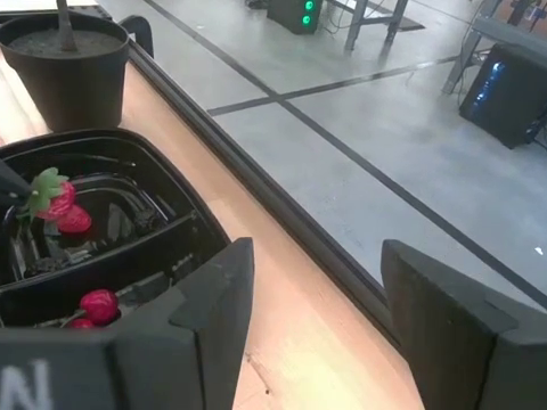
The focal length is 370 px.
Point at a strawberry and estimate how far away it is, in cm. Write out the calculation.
Location: (74, 222)
Edges: (63, 232), (86, 212)
Apparent span = √((86 − 63)² + (232 − 212)²) = 30 px
Real span ≈ 2.4 cm
Distance = focal length × real span ÷ apparent span = 370 × 2.4 ÷ 30 = 29.6 cm
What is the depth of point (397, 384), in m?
0.26
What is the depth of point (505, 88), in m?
2.33
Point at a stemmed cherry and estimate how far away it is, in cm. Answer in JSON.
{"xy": [97, 312], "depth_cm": 25.2}
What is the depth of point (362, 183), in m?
1.88
